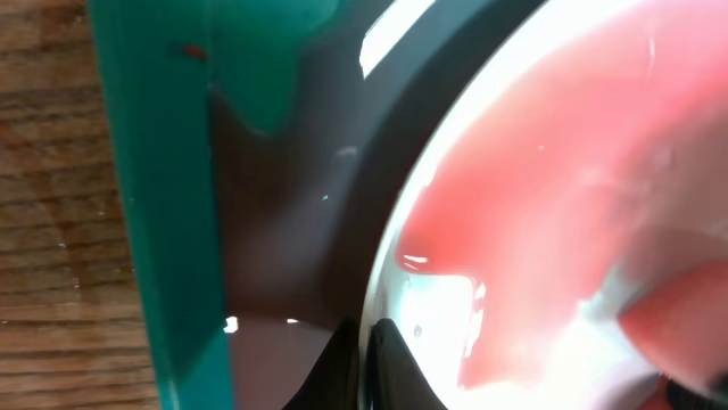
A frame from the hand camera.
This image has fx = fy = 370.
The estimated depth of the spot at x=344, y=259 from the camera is 9.1 cm.
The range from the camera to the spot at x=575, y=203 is 9.5 cm.
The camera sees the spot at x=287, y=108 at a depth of 7.8 cm.
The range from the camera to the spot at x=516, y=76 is 8.1 cm.
